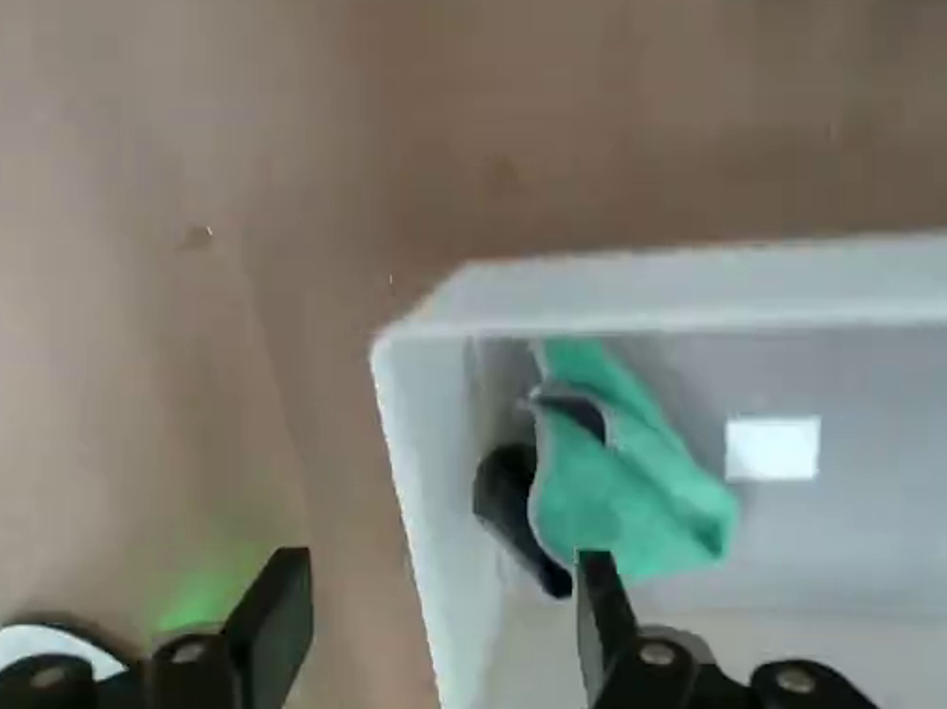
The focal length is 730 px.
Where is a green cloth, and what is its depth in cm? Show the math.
Location: (625, 492)
Endpoints: (633, 374), (633, 580)
Size in the image = 580 − 374 = 206 px
True size ≈ 10.3 cm
Distance = focal length × true size ÷ size in the image = 730 × 10.3 ÷ 206 = 36.5 cm
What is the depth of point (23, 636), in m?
0.555
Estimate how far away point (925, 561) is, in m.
0.382
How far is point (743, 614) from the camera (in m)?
0.431
